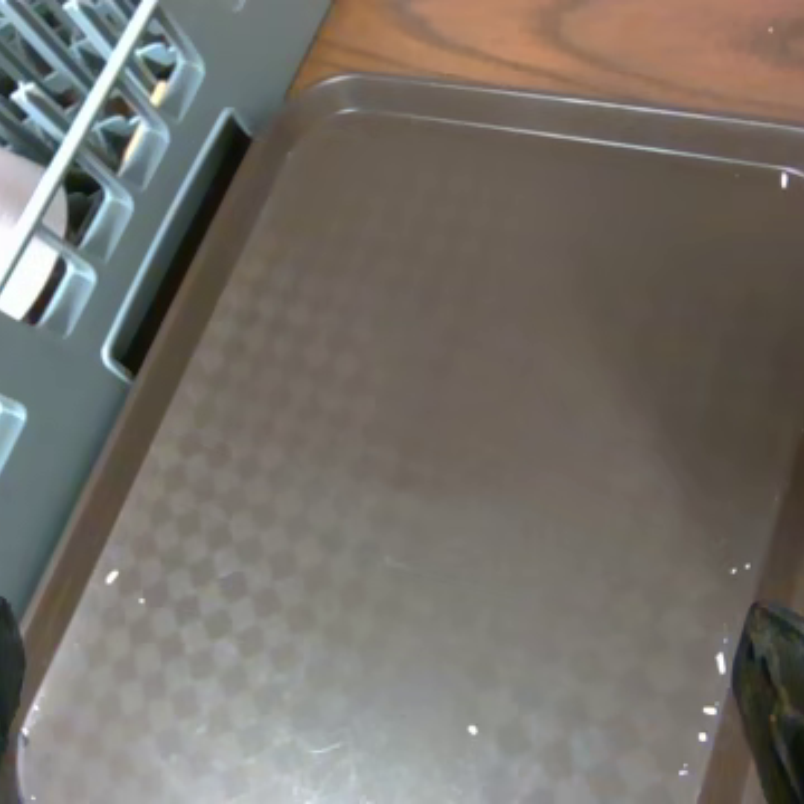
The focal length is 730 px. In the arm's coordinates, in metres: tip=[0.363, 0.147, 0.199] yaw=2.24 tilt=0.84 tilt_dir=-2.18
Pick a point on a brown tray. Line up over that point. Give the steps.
Brown tray: at (525, 320)
Where the gripper would land: (535, 675)
Offset right in the image ≈ 0.007 m
Offset up in the image ≈ 0.147 m
Image right, in the arm's axes = (cos(yaw), sin(yaw)) = (cos(2.24), sin(2.24)) = (-0.620, 0.784)
Image up, in the arm's axes = (-sin(yaw), cos(yaw)) = (-0.784, -0.620)
Move = offset right · image right + offset up · image up = 0.007 · (-0.620, 0.784) + 0.147 · (-0.784, -0.620) = (-0.120, -0.086) m
Target = tip + move = (0.363, 0.147) + (-0.120, -0.086) = (0.243, 0.061) m
Length of the move = √((-0.120)² + (-0.086)²) = 0.148 m
Already lined up (within 0.02 m)? 0.148 ≥ 0.02, so no
